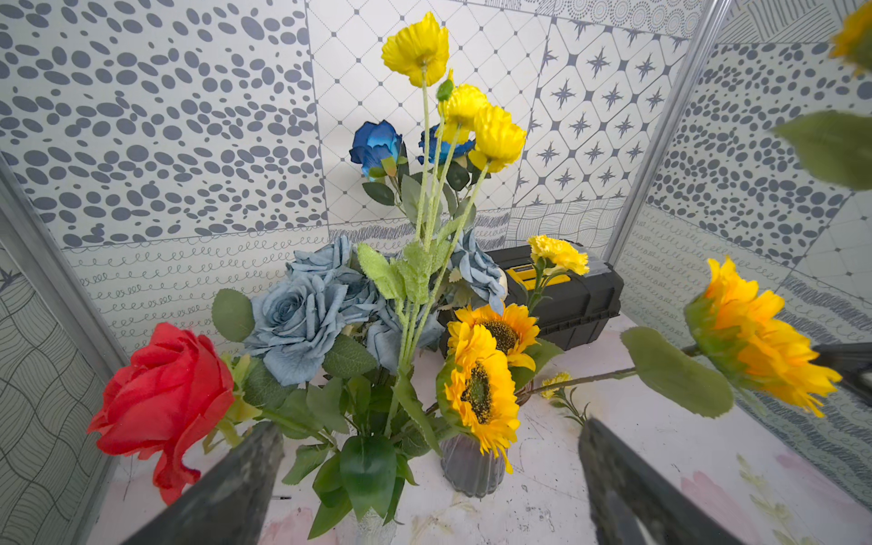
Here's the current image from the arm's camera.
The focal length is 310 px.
Laterally, the yellow bloom at (416, 50) lies away from the gripper tips by 1.1cm to the left.
Laterally, the red rose at (168, 398) lies away from the gripper tips by 12.7cm to the left.
Viewed through the wrist-mounted camera, the yellow bloom at (416, 50) is displaced vertically from the gripper's boresight by 12.3cm up.
The approach depth from the fingertips to the yellow bloom at (416, 50) is about 24.3cm.
